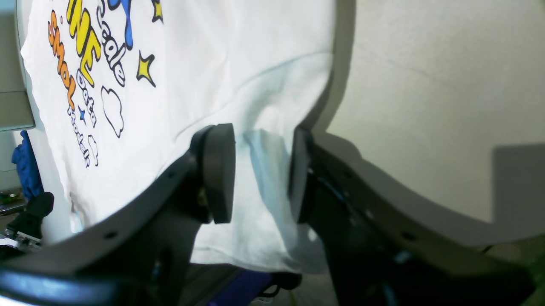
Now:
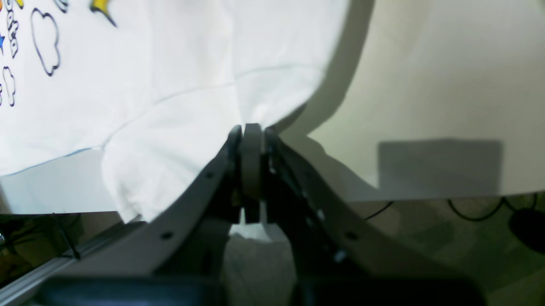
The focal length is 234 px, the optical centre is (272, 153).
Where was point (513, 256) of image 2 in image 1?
out of view
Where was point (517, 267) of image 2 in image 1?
out of view
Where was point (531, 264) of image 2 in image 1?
out of view
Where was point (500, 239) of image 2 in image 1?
out of view
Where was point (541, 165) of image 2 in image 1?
out of view
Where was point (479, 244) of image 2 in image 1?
out of view
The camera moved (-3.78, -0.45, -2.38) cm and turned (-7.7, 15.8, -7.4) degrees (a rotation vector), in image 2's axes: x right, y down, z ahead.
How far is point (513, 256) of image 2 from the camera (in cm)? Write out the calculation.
Match in image 1: out of view, so can't triangulate
Depth ≈ 74.6 cm
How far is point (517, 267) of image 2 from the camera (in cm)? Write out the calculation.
Match in image 1: out of view, so can't triangulate
Depth ≈ 74.6 cm
